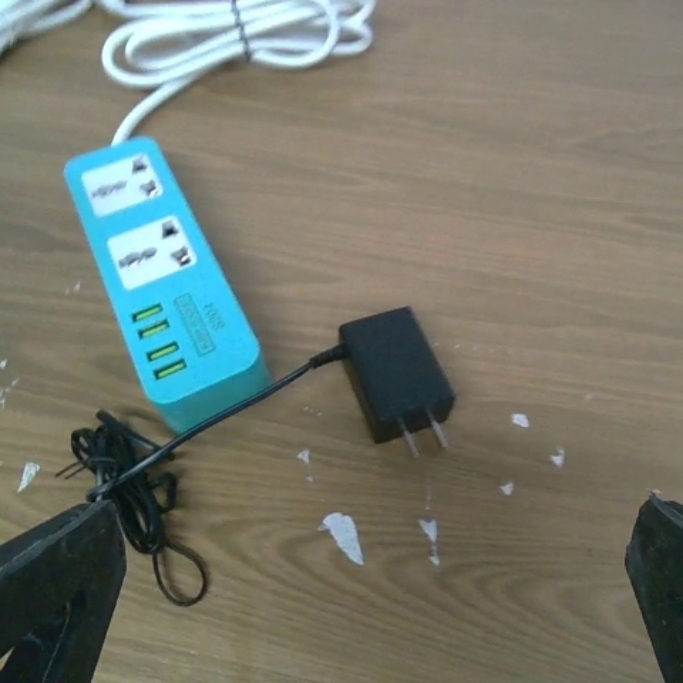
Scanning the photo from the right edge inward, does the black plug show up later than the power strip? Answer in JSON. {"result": "no"}
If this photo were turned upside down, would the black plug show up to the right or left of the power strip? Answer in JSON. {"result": "left"}
